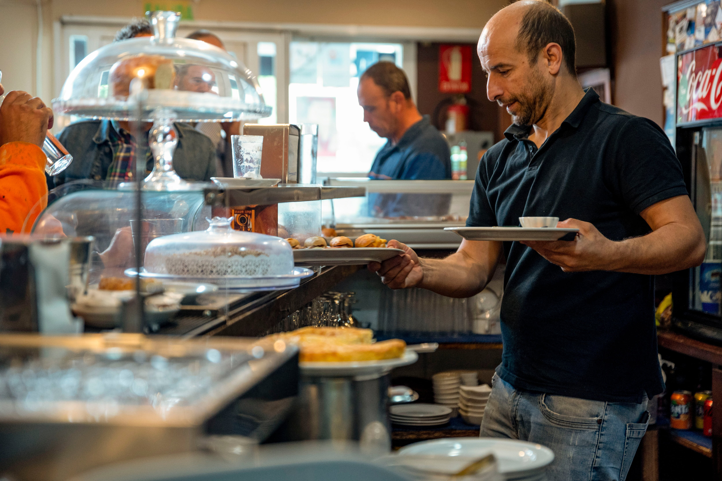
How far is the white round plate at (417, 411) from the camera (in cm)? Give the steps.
Edges: (389, 410), (452, 410)
Physical span ≈ 28.6 cm
Span in the image = 452 − 389 = 63 px
Focal length ≈ 670 px
Depth = focal length × physical span / span in the image = 670 × 28.6 / 63 = 304.2 cm
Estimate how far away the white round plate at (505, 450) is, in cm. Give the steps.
Edges: (400, 449), (546, 471)
Physical span ≈ 23.2 cm
Span in the image = √((546 − 400)² + (471 − 449)²) = 148 px
Depth = focal length × physical span / span in the image = 670 × 23.2 / 148 = 105.0 cm
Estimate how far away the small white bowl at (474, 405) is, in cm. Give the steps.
Edges: (458, 403), (485, 405)
Physical span ≈ 12.6 cm
Span in the image = √((485 − 458)² + (405 − 403)²) = 27 px
Depth = focal length × physical span / span in the image = 670 × 12.6 / 27 = 312.7 cm
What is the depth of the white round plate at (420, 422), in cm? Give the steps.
Edges: (391, 422), (449, 421)
Physical span ≈ 25.9 cm
Span in the image = √((449 − 391)² + (422 − 421)²) = 58 px
Depth = focal length × physical span / span in the image = 670 × 25.9 / 58 = 299.2 cm
